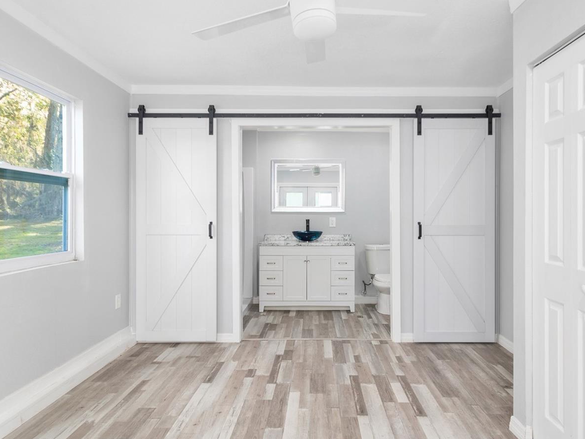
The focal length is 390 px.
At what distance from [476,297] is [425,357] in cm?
85

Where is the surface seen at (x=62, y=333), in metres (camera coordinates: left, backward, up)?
(1.62, -2.89, -0.80)

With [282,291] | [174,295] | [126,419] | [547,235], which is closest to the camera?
[547,235]

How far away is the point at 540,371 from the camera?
6.41ft

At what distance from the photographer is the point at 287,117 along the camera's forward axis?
3865 mm

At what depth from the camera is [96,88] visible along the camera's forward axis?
3.37 meters

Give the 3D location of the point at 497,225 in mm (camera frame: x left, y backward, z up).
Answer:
(-2016, -3750, -64)

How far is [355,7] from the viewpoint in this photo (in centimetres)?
185

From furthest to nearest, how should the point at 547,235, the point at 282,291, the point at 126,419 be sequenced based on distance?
the point at 282,291
the point at 126,419
the point at 547,235

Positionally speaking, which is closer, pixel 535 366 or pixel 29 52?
pixel 535 366

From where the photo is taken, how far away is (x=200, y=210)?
3891mm

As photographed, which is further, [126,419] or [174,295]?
[174,295]

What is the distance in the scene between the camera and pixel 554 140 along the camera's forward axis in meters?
1.83

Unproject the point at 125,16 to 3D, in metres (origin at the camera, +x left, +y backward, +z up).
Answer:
(1.04, -2.56, 1.27)

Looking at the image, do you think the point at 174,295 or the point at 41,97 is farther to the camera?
the point at 174,295

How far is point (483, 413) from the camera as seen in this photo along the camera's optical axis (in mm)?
2379

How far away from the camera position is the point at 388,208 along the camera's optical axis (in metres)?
5.68

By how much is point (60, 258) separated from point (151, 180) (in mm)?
1187

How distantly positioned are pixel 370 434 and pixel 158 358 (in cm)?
208

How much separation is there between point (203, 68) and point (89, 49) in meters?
0.84

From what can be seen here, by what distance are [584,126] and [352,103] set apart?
8.04ft

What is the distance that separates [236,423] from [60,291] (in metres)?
1.56

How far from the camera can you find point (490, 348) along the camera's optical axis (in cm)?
359
